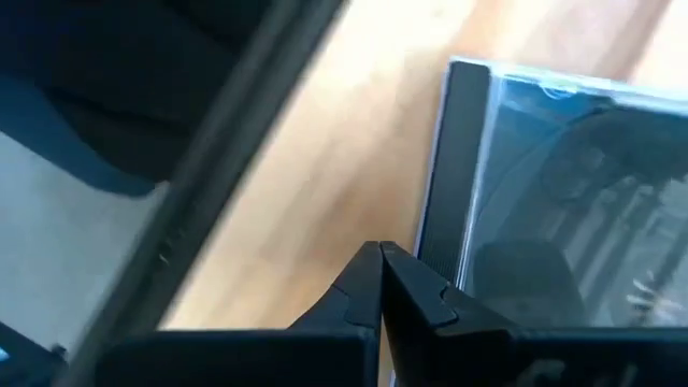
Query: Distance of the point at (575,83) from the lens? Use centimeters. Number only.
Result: 9.8
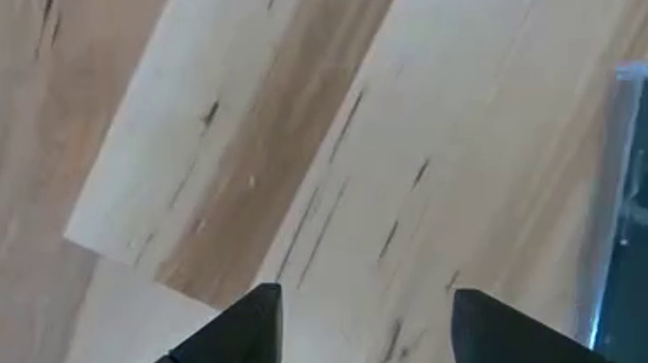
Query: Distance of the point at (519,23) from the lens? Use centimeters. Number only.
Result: 13.2
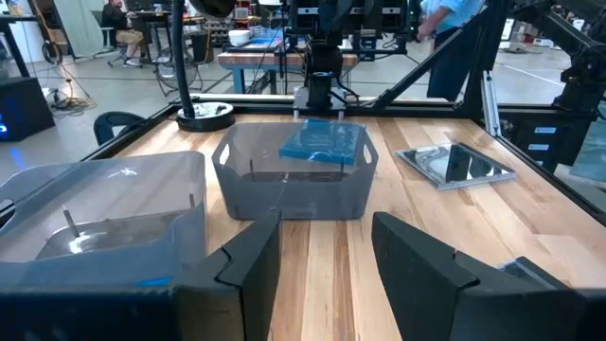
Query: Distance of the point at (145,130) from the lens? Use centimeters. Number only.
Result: 65.5
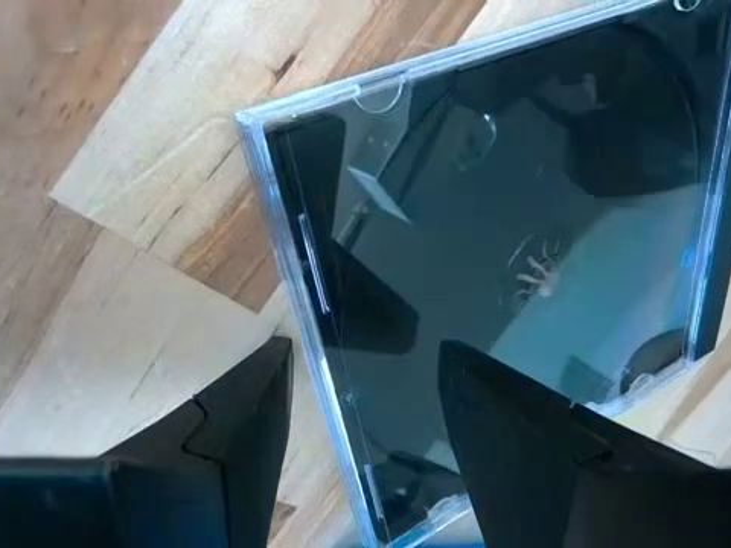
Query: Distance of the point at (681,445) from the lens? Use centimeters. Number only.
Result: 21.5
